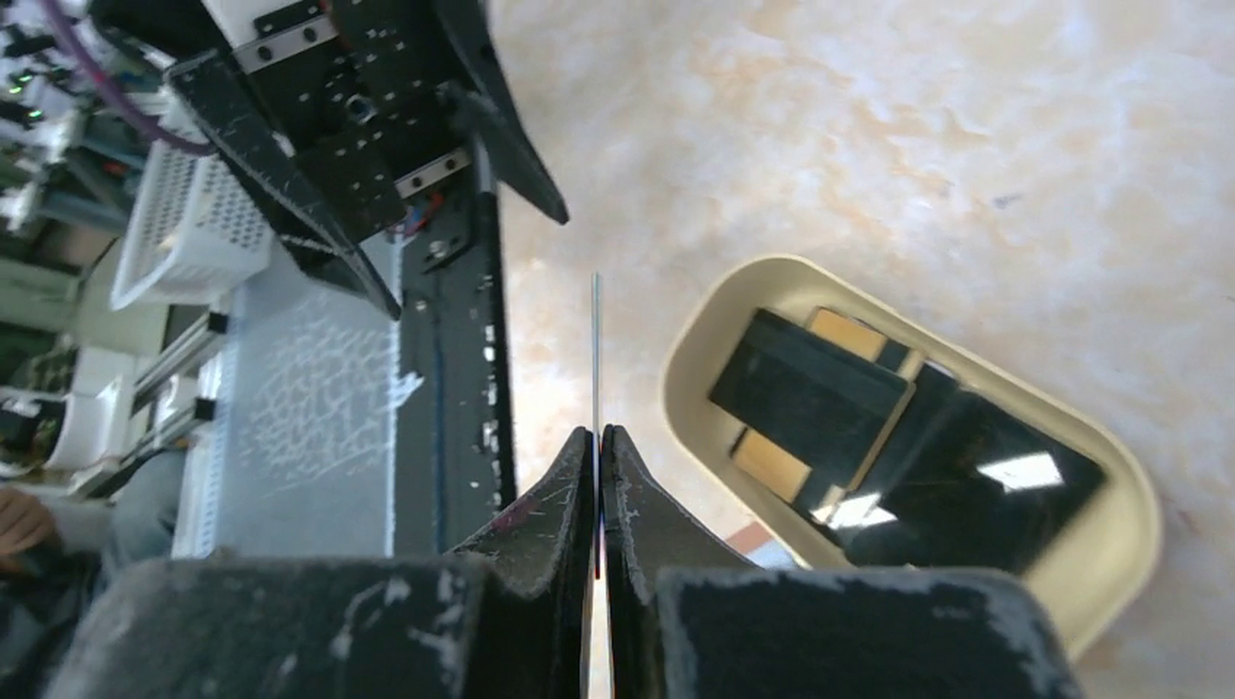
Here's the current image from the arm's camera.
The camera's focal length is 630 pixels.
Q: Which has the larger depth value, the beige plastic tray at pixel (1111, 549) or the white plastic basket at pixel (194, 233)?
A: the white plastic basket
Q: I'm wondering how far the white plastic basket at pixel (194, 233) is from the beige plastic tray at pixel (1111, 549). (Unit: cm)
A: approximately 82.3 cm
